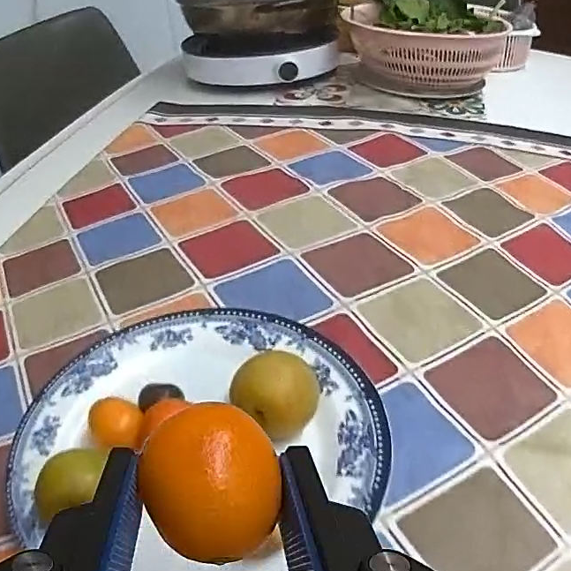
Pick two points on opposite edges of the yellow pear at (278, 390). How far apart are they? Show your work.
Actual size ≈ 4.7 cm
Endpoints: (246, 360), (310, 420)
Size in pixels = √((310 − 246)² + (420 − 360)²) = 88 px
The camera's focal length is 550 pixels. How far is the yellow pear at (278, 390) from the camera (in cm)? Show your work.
Distance from the camera = focal length × actual size / size in pixels = 550 × 4.7 / 88 = 29.4 cm
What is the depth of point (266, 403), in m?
0.280
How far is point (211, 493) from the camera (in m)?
0.103
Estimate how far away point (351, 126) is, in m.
0.610
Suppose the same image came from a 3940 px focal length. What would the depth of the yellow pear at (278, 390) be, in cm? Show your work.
Distance from the camera = focal length × actual size / size in pixels = 3940 × 4.7 / 88 = 210.4 cm
